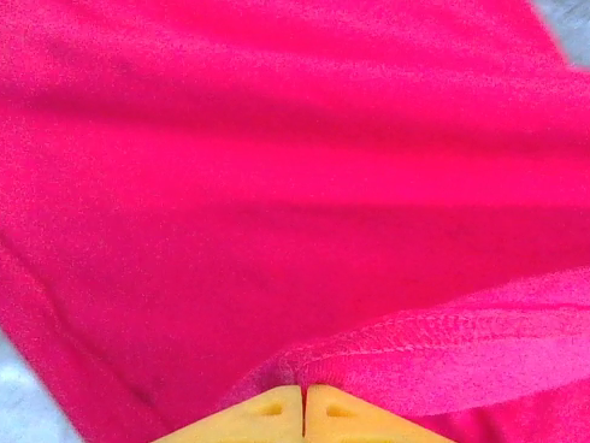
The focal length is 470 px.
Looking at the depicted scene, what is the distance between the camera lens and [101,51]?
0.847ft

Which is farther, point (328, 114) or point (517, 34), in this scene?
point (517, 34)

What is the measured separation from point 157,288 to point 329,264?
8.5 centimetres

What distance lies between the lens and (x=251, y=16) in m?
0.291

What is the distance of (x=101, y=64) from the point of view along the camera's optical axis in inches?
10.03

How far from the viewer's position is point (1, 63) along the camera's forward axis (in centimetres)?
25.2

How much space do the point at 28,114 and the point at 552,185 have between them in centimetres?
28.8

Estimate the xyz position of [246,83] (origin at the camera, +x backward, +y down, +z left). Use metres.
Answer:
(-0.263, -0.076, 0.027)

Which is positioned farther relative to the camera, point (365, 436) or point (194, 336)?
point (194, 336)

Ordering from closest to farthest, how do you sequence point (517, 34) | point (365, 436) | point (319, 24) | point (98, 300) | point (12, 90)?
point (365, 436) → point (98, 300) → point (12, 90) → point (319, 24) → point (517, 34)

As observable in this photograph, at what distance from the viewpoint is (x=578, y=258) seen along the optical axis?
257mm

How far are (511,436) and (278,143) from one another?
18.7 cm

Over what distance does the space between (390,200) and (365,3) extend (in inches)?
5.67

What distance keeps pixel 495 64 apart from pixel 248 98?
0.534 ft

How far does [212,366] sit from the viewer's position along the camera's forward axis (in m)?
0.211

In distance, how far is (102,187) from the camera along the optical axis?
23.5cm

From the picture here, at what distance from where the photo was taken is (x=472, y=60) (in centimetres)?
30.4

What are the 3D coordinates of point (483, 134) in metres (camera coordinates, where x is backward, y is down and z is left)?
(-0.272, -0.050, -0.108)

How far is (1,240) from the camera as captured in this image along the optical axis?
0.217m

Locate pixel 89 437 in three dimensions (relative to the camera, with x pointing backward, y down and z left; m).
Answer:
(-0.193, 0.090, 0.086)

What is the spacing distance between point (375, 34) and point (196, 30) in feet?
0.362

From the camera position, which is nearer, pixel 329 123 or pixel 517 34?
pixel 329 123

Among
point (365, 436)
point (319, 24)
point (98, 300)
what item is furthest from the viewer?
point (319, 24)
